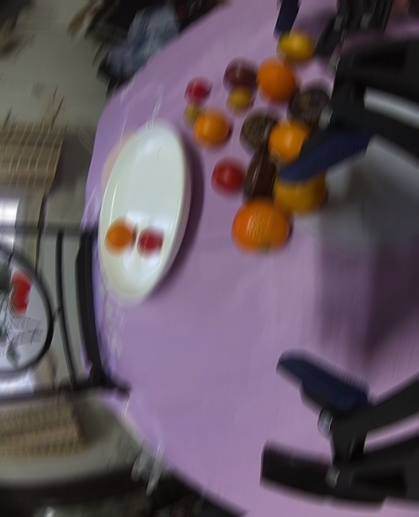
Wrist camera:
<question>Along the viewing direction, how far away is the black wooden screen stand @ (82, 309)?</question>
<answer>40.6 centimetres</answer>
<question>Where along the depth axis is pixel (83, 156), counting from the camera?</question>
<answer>93.6 centimetres</answer>
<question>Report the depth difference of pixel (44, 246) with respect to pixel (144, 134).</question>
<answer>52.4 centimetres</answer>
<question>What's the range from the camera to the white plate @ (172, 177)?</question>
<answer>26.5 centimetres</answer>
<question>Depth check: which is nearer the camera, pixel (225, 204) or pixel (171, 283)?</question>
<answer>pixel (225, 204)</answer>
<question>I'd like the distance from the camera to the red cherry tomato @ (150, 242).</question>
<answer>25.9 centimetres</answer>
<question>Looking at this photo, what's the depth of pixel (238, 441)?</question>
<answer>18.5 centimetres</answer>
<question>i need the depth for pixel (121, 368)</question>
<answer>38.5 centimetres</answer>
